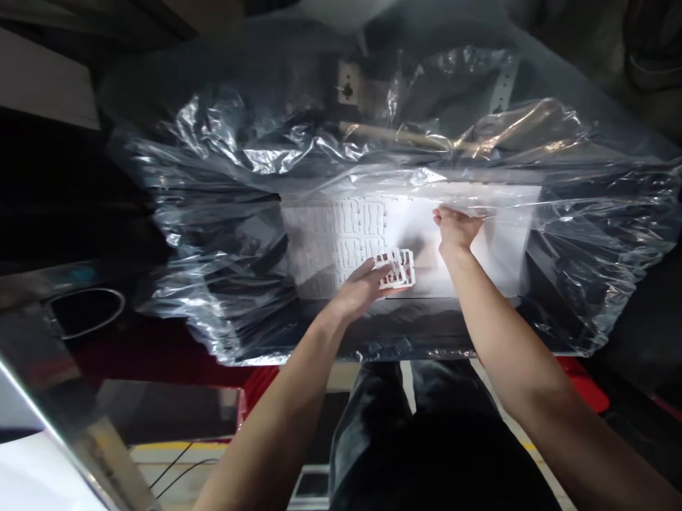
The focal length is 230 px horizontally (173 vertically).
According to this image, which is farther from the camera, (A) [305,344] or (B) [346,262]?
(B) [346,262]

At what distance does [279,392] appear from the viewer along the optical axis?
0.887 feet

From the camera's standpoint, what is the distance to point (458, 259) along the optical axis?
279 mm

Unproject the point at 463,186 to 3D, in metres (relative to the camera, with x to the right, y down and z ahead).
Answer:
(0.216, -0.168, 0.367)

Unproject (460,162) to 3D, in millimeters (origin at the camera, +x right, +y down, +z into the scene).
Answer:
(119, -129, 208)

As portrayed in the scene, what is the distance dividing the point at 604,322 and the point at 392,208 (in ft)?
1.383

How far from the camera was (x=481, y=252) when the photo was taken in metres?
0.411

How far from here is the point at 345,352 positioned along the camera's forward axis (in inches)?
13.46

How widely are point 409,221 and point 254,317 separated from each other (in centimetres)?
33.1

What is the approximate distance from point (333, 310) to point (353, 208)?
0.817 ft

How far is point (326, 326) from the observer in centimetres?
31.0

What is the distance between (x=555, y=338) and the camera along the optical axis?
280mm

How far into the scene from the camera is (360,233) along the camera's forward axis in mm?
456

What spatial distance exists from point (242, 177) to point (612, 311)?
0.540 metres

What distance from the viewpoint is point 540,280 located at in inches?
13.18

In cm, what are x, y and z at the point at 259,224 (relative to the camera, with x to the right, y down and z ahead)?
(-10.3, -5.6, 35.1)

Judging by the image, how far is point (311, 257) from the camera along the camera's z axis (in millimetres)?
503

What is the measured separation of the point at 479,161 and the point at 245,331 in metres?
0.424

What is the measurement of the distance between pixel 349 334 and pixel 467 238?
0.861ft
